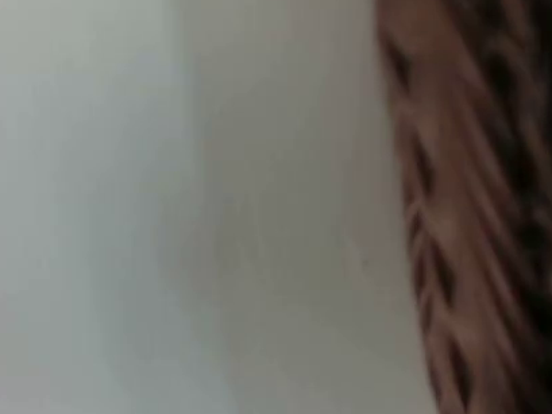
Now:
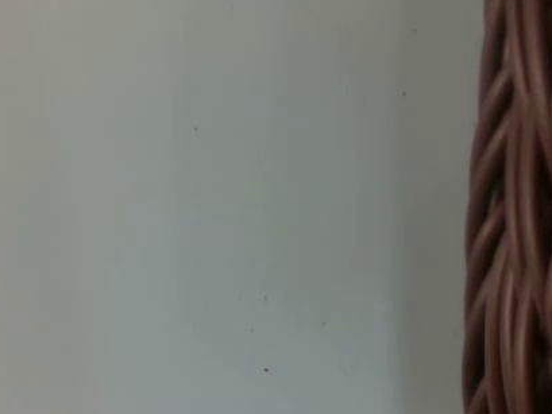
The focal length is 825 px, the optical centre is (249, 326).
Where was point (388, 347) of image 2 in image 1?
out of view
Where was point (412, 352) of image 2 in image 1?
out of view
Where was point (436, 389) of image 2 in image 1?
out of view
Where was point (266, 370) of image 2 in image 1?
out of view
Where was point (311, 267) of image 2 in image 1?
out of view
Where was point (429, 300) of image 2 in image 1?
out of view
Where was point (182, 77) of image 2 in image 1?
out of view
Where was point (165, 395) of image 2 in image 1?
out of view
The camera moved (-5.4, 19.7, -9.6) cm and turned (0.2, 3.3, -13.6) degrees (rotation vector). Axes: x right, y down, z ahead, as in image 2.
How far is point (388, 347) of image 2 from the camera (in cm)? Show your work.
In image 1: out of view, so can't triangulate
Depth ≈ 31.4 cm
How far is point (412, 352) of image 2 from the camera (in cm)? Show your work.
In image 1: out of view, so can't triangulate
Depth ≈ 31.8 cm
